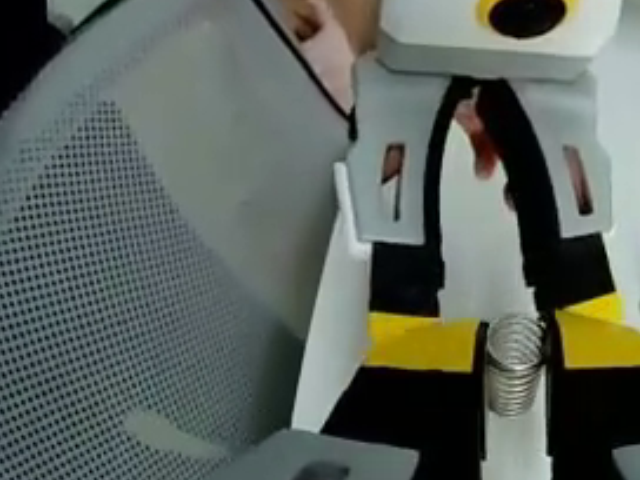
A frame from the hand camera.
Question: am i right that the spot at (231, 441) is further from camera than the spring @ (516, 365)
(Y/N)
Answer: Y

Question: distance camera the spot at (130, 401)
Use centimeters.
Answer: about 22.0 centimeters

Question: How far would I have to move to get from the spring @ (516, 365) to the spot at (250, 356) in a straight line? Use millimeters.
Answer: about 194 millimeters

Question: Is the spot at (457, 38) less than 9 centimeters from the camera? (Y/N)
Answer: N

